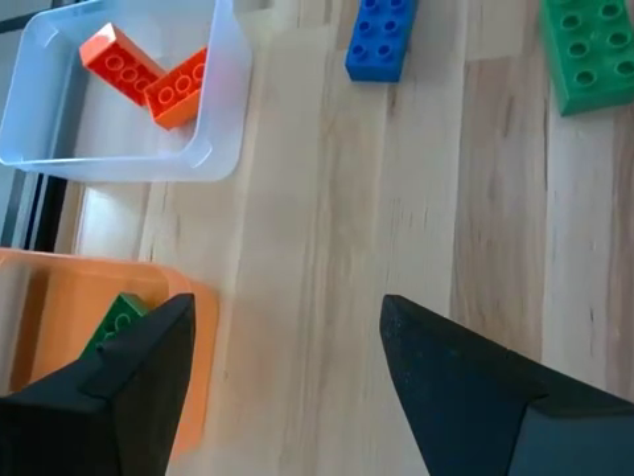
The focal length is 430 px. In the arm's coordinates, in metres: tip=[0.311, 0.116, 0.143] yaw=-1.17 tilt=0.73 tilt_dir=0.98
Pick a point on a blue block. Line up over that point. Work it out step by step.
Blue block: at (375, 57)
Where the gripper would land: (394, 332)
Gap right in the image ~ 0.006 m, after correcting for the viewing angle (in raw pixels, the point is left of the landing spot)
Gap up in the image ~ 0.162 m
Image right, in the arm's axes = (cos(yaw), sin(yaw)) = (cos(-1.17), sin(-1.17)) = (0.390, -0.921)
Image up, in the arm's axes = (-sin(yaw), cos(yaw)) = (0.921, 0.390)
Move = gap right * image right + gap up * image up = 0.006 * (0.390, -0.921) + 0.162 * (0.921, 0.390) = (0.152, 0.058) m
New position = tip + move = (0.311, 0.116) + (0.152, 0.058) = (0.463, 0.174) m
Length of the move = sqrt(0.152**2 + 0.058**2) = 0.163 m
Lined up before moving (within 0.02 m)? 0.163 >= 0.02, so no
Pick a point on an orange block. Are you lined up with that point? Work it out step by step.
Orange block: at (114, 58)
Where the gripper would land: (394, 332)
Gap right in the image ~ -0.171 m
Gap up in the image ~ 0.196 m
Image right, in the arm's axes = (cos(yaw), sin(yaw)) = (cos(-1.17), sin(-1.17)) = (0.390, -0.921)
Image up, in the arm's axes = (-sin(yaw), cos(yaw)) = (0.921, 0.390)
Move = gap right * image right + gap up * image up = -0.171 * (0.390, -0.921) + 0.196 * (0.921, 0.390) = (0.114, 0.234) m
New position = tip + move = (0.311, 0.116) + (0.114, 0.234) = (0.425, 0.350) m
Length of the move = sqrt(0.114**2 + 0.234**2) = 0.260 m
Lined up (within 0.02 m)? 0.260 >= 0.02, so no
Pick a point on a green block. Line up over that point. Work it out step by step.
Green block: at (598, 72)
Where the gripper would land: (394, 332)
Gap right in the image ~ 0.110 m
Gap up in the image ~ 0.121 m
Image right, in the arm's axes = (cos(yaw), sin(yaw)) = (cos(-1.17), sin(-1.17)) = (0.390, -0.921)
Image up, in the arm's axes = (-sin(yaw), cos(yaw)) = (0.921, 0.390)
Move = gap right * image right + gap up * image up = 0.110 * (0.390, -0.921) + 0.121 * (0.921, 0.390) = (0.154, -0.054) m
New position = tip + move = (0.311, 0.116) + (0.154, -0.054) = (0.465, 0.062) m
Length of the move = sqrt(0.154**2 + (-0.054)**2) = 0.163 m
Lined up before moving (within 0.02 m)? 0.163 >= 0.02, so no
